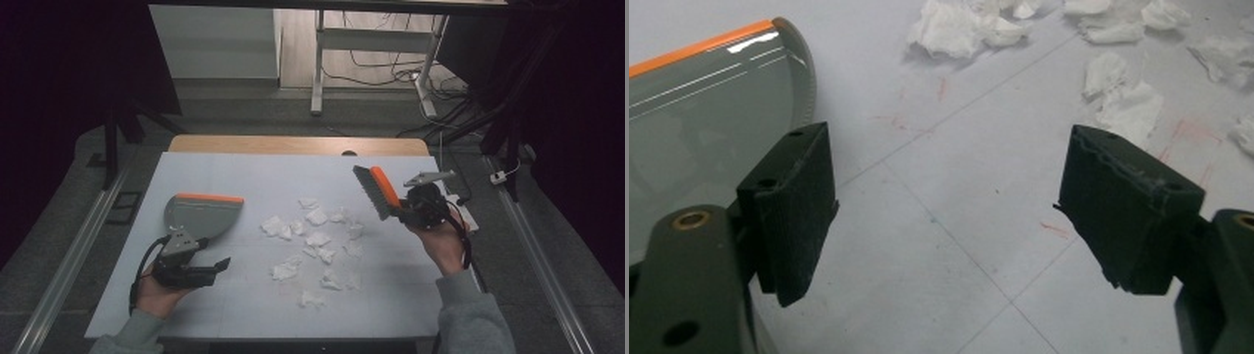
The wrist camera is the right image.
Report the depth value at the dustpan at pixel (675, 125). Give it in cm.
roughly 18.8 cm
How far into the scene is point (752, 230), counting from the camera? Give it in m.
roughly 0.076 m
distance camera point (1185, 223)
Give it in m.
roughly 0.078 m
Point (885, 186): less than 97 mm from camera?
no
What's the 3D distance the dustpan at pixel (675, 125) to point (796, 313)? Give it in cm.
roughly 12.6 cm
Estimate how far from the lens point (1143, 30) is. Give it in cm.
roughly 25.0 cm
